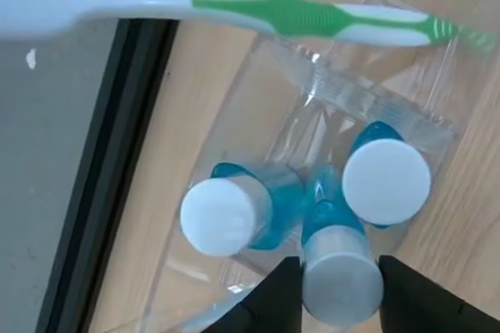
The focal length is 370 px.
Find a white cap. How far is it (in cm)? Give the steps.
Location: (386, 173)
Edges: (343, 182), (430, 182)
Apparent size = 430 - 343 = 87 px
Physical size ≈ 2.0 cm
Depth = focal length * physical size / apparent size = 370 * 2.0 / 87 = 8.5 cm
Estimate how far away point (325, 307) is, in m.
0.094
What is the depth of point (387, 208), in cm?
8.8
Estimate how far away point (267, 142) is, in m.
0.185
